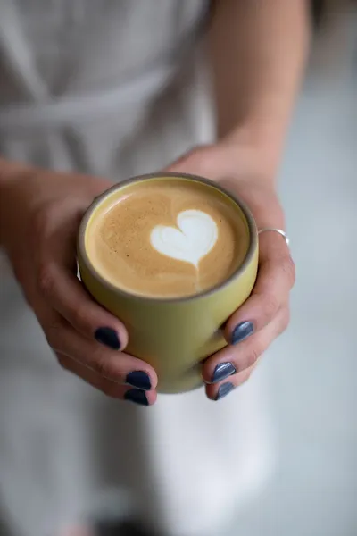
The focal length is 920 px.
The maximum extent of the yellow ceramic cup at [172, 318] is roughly 100 millimetres.
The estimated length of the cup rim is 85 millimetres.
